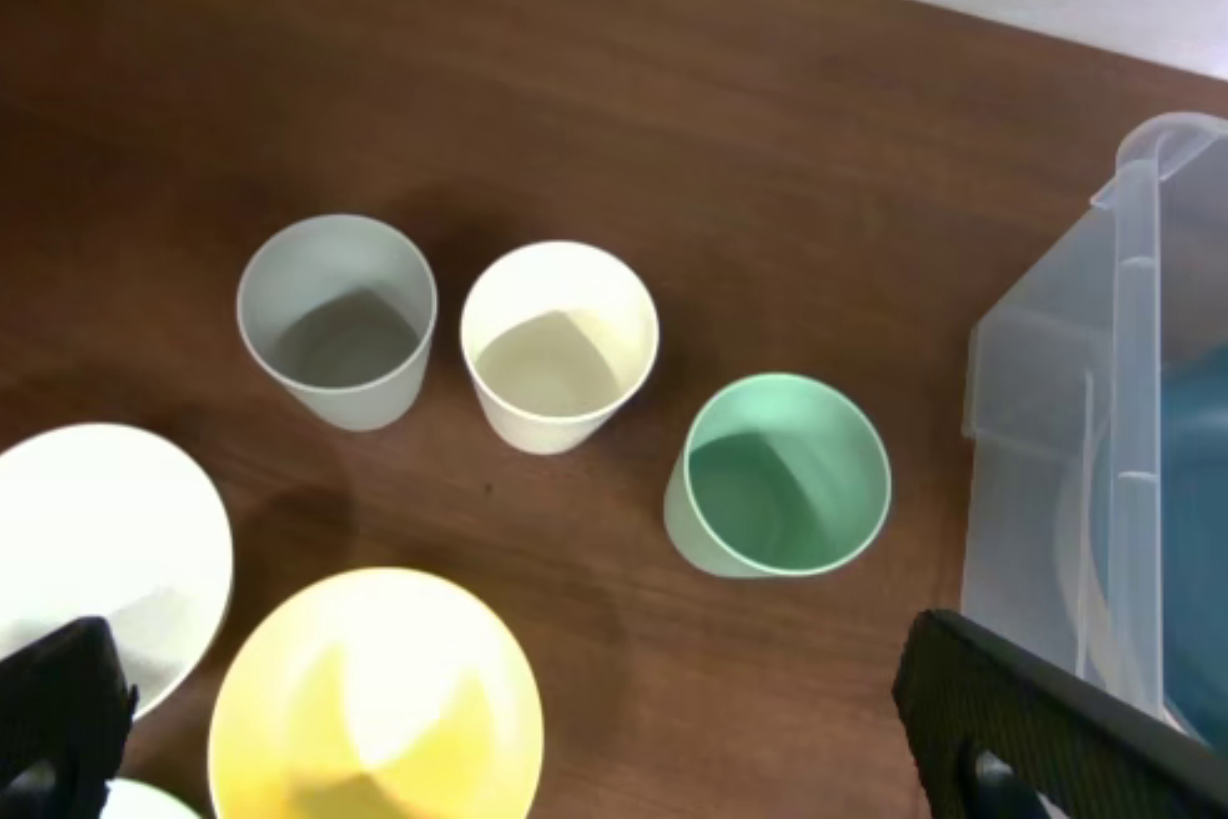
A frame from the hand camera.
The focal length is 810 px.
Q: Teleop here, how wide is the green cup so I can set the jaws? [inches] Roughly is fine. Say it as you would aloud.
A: Three inches.
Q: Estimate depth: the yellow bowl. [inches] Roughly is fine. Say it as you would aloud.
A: Thirteen inches.
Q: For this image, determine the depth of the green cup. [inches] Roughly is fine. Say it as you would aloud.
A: Fifteen inches.
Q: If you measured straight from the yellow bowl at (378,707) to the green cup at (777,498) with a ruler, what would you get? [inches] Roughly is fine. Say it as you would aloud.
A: Eight inches.
